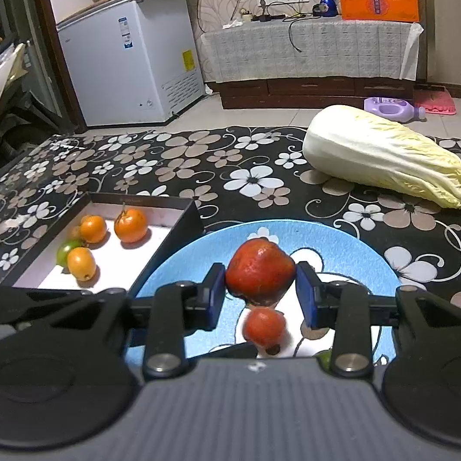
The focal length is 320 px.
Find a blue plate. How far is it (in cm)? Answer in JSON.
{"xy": [336, 254], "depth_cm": 26.0}
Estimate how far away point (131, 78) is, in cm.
182.0
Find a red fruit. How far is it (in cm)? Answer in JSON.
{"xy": [259, 273], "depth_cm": 13.4}
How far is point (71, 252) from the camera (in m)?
0.294
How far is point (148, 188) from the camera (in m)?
0.447
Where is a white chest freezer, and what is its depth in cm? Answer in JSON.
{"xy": [129, 47], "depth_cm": 168.7}
